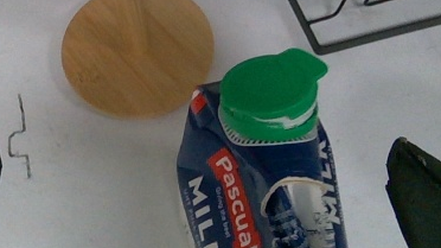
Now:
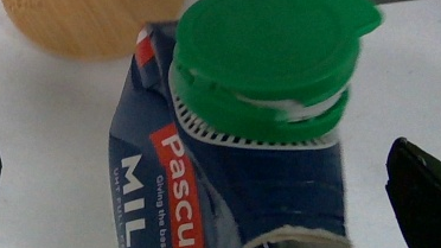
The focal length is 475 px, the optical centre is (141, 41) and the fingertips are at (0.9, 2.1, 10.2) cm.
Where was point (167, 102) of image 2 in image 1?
[217, 134]
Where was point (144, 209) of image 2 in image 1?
[210, 212]
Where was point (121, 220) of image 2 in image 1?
[194, 224]
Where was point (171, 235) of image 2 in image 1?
[231, 225]
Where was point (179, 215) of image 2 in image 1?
[235, 210]
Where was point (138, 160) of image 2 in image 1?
[200, 180]
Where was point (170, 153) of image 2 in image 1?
[222, 170]
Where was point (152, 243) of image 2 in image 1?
[219, 234]
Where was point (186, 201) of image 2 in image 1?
[238, 200]
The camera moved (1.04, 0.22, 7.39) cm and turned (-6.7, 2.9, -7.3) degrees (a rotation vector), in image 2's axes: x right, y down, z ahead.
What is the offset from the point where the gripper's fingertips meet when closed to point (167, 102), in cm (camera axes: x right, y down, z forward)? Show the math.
Match in image 1: (217, 134)
Lens distortion: small, but the shift is too small to rely on once the turn is undone
Depth ≈ 13.1 cm
Right of the camera = (x - centre x) · depth / focal length = (167 - 141) · 13.1 / 475 = 0.7 cm
Down from the camera = (y - centre y) · depth / focal length = (102 - 41) · 13.1 / 475 = 1.7 cm
From the fingertips = (right, down, depth) - fingertips = (0.7, 1.7, 13.1) - (0.9, 2.1, 10.2) = (-0.2, -0.4, 2.9) cm
Between the fingers? no
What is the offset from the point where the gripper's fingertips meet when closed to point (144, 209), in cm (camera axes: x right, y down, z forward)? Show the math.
Match in image 1: (210, 212)
Lens distortion: small
Without the rotation = (210, 212) rotated by (6.7, -2.9, 7.3) degrees = (166, 156)
Parallax in y = 156 - 209 = -53 px
Pixels from centre = 156 - 41 = 115 px
Depth = (focal length · move down - pixels from centre · move ahead) / parallax = (475 · 0.22 - 115 · 7.39) / (-53) = (104.5 - 849.85) / (-53) = -745.35 / (-53) = 14.1 cm
Right of the camera = (x - centre x) · depth / focal length = (144 - 141) · 14.1 / 475 = 0.1 cm
Down from the camera = (y - centre y) · depth / focal length = (209 - 41) · 14.1 / 475 = 5.0 cm
From the fingertips = (right, down, depth) - fingertips = (0.1, 5.0, 14.1) - (0.9, 2.1, 10.2) = (-0.8, 2.9, 3.9) cm
Between the fingers? no
